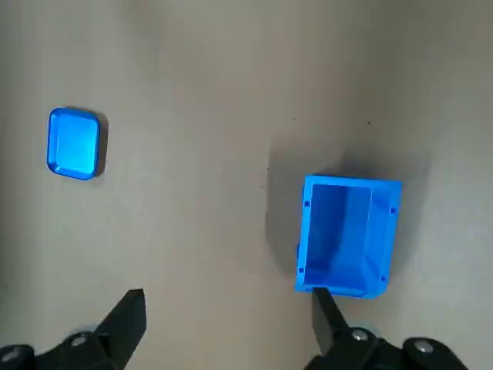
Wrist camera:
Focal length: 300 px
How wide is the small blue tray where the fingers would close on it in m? 0.086
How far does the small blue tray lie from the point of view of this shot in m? 0.481
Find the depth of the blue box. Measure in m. 0.443
